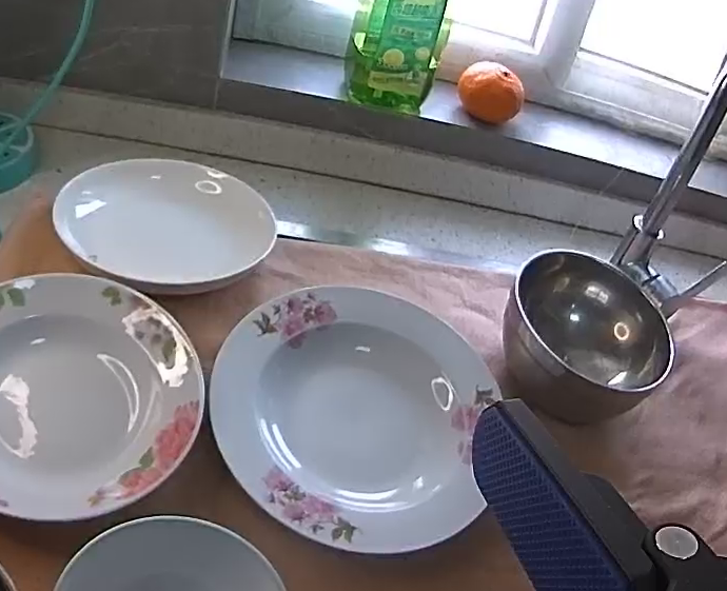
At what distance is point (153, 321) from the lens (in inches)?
16.01

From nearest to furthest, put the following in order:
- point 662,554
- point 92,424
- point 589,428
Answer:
1. point 662,554
2. point 92,424
3. point 589,428

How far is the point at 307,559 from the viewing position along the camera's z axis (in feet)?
1.179

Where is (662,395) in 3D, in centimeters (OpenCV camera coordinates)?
(27.5, 9.5, 54.1)

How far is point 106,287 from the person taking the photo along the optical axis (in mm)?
410

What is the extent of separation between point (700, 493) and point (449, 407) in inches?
9.70

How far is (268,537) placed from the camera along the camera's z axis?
1.186ft

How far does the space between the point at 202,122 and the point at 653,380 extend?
49.8cm

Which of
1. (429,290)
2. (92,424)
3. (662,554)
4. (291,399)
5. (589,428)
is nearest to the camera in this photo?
(662,554)

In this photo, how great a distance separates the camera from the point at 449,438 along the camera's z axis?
0.434 m

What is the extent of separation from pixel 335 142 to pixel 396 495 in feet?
1.316

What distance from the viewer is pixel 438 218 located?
0.703m

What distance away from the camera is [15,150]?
0.541 meters

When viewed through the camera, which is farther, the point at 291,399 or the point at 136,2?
the point at 136,2

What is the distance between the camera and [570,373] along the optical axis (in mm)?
428

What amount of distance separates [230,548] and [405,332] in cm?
22.4

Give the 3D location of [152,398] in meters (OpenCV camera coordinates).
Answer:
(-0.129, 0.066, 0.385)

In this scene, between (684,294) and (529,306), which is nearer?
(529,306)

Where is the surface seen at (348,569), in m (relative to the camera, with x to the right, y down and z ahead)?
(-0.002, 0.162, 0.361)

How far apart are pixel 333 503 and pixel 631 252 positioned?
412 mm

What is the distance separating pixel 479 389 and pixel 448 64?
0.447 meters

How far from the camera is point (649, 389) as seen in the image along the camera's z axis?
439mm

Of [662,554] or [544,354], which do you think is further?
[544,354]
